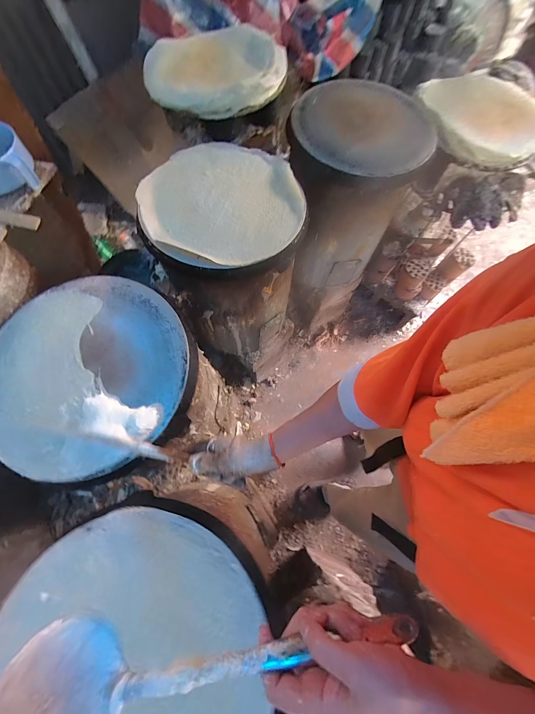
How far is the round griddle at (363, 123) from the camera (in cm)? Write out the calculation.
Edge pixels: (289, 115), (437, 145)
Real size ≈ 38.5 cm
Size in pixels = √((437 - 289)² + (145 - 115)²) = 151 px
Focal length ≈ 280 px
Depth = focal length · real size / size in pixels = 280 · 38.5 / 151 = 71.4 cm
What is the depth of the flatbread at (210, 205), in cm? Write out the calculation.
Edge pixels: (137, 205), (306, 205)
Real size ≈ 38.0 cm
Size in pixels = 306 - 137 = 169 px
Depth = focal length · real size / size in pixels = 280 · 38.0 / 169 = 63.0 cm
